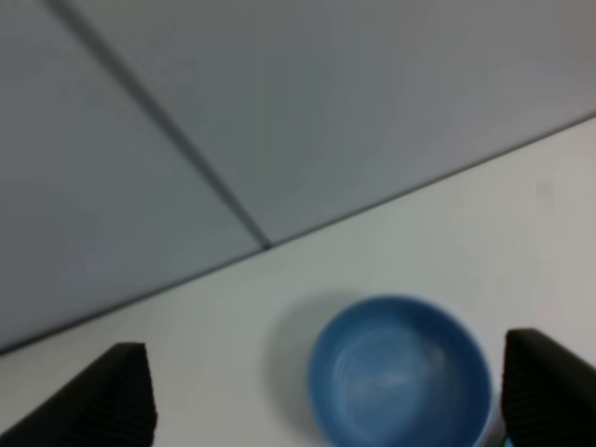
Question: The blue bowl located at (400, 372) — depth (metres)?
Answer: The camera is 0.382 metres from the blue bowl located at (400, 372).

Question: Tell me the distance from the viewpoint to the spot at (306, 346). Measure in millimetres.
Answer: Around 402 millimetres.

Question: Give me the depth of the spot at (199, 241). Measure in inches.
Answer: The depth is 14.7 inches.

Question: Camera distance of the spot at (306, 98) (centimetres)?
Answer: It's roughly 27.1 centimetres from the lens.

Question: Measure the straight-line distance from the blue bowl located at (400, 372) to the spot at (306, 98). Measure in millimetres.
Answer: They're about 205 millimetres apart.

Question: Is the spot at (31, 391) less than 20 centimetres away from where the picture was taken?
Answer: no

